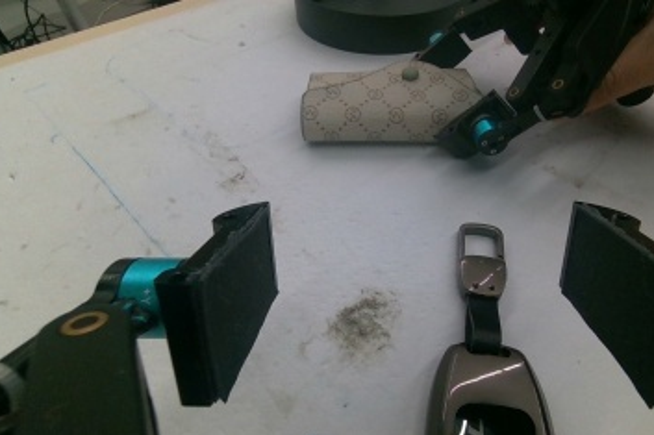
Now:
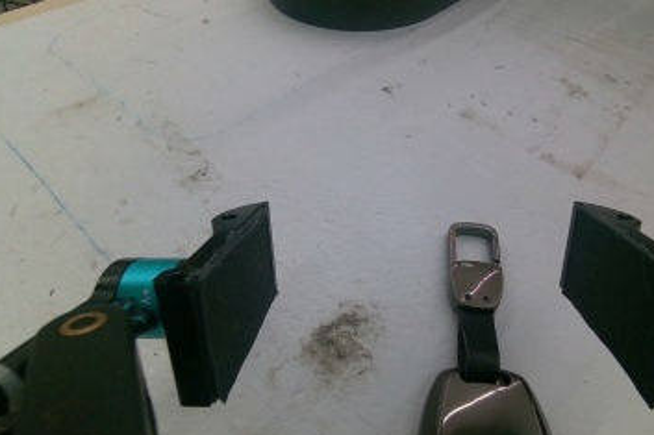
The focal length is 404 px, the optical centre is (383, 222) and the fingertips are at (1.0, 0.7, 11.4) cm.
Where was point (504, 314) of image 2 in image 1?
[507, 302]
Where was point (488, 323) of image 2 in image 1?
[492, 307]
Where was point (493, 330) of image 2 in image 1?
[497, 314]
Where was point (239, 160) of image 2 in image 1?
[273, 166]
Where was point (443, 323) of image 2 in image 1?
[453, 308]
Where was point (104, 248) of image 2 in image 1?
[157, 239]
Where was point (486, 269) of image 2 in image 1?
[491, 263]
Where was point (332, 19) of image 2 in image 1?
[354, 43]
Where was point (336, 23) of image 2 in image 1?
[357, 46]
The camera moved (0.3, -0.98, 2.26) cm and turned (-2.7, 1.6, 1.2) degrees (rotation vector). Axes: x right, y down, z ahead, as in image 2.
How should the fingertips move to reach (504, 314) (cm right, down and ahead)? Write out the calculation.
Same point in image 1: (507, 302)
Lens distortion: small
Corrected for the turn = (507, 302) rotated by (2.7, -1.6, -1.2) degrees = (495, 279)
Parallax in y = 279 - 314 = -35 px
Pixels from centre = 279 - 222 = 57 px
Depth = (focal length * move down - pixels from centre * move ahead) / parallax = (404 * (-0.98) - 57 * 2.26) / (-35) = (-395.92 - 128.82) / (-35) = -524.74 / (-35) = 15.0 cm
Right of the camera = (x - centre x) * depth / focal length = (504 - 383) * 15.0 / 404 = 4.5 cm
Down from the camera = (y - centre y) * depth / focal length = (314 - 222) * 15.0 / 404 = 3.4 cm
From the fingertips = (right, down, depth) - fingertips = (4.5, 3.4, 15.0) - (1.0, 0.7, 11.4) = (3.5, 2.7, 3.6) cm
Between the fingers? no
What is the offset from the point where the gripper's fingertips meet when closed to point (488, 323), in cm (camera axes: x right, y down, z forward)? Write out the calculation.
Same point in image 1: (492, 307)
Lens distortion: small
Corrected for the turn = (492, 307) rotated by (2.7, -1.6, -1.2) degrees = (481, 285)
Parallax in y = 285 - 323 = -38 px
Pixels from centre = 285 - 222 = 63 px
Depth = (focal length * move down - pixels from centre * move ahead) / parallax = (404 * (-0.98) - 63 * 2.26) / (-38) = (-395.92 - 142.38) / (-38) = -538.3 / (-38) = 14.2 cm
Right of the camera = (x - centre x) * depth / focal length = (488 - 383) * 14.2 / 404 = 3.7 cm
Down from the camera = (y - centre y) * depth / focal length = (323 - 222) * 14.2 / 404 = 3.5 cm
From the fingertips = (right, down, depth) - fingertips = (3.7, 3.5, 14.2) - (1.0, 0.7, 11.4) = (2.7, 2.8, 2.8) cm
Between the fingers? no
